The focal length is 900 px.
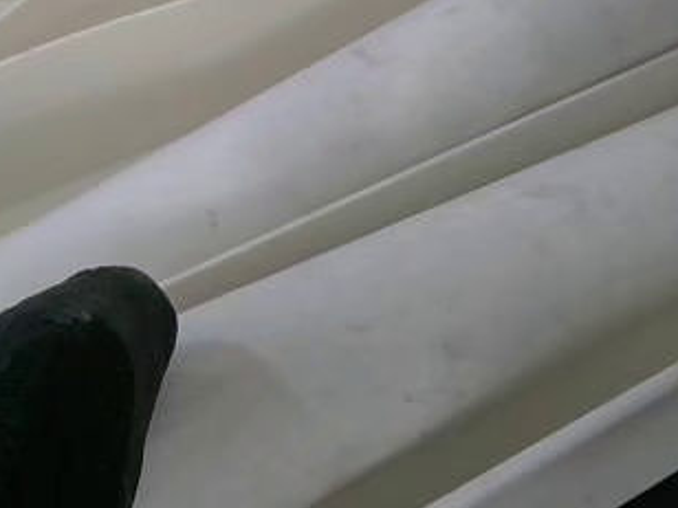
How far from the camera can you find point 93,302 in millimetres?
88

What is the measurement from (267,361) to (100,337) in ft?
0.105

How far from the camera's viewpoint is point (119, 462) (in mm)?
85

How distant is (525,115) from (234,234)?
53 millimetres

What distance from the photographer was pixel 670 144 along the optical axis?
14.3 cm

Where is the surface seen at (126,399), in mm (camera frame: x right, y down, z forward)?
(-20, 14, 87)

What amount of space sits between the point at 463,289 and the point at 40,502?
6.6 centimetres

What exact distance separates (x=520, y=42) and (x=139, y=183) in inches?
2.57

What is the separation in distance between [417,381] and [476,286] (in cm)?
1.6

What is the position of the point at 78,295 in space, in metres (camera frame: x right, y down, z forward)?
(-0.025, 0.004, 0.088)

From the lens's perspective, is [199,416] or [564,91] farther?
[564,91]

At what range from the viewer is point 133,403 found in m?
0.089

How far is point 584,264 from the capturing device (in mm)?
127

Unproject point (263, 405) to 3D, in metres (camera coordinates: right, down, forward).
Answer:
(-0.009, 0.018, 0.111)

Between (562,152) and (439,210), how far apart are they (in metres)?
0.033

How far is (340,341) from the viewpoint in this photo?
117 mm

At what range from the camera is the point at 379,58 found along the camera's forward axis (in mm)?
137

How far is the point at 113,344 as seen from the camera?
87 mm

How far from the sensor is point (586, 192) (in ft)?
0.437
